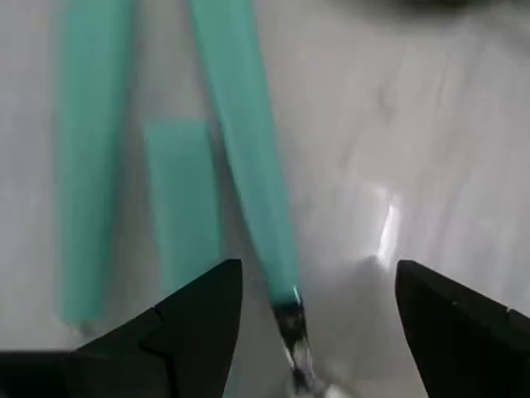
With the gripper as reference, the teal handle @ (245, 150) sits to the left.
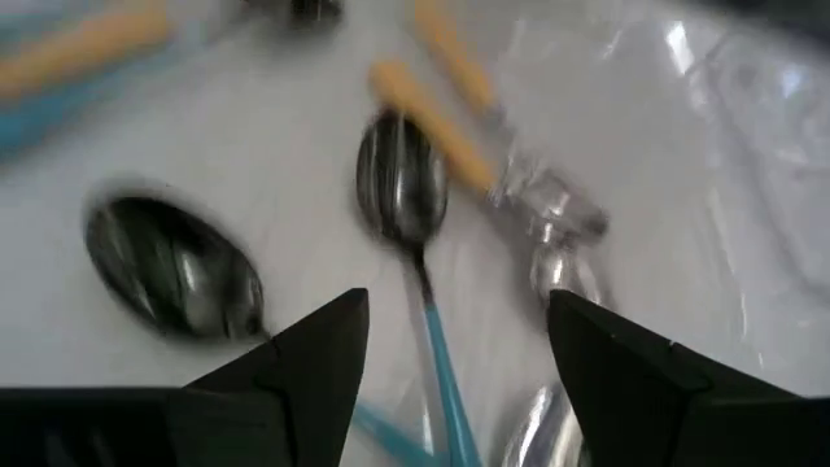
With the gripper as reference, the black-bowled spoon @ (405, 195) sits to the left.
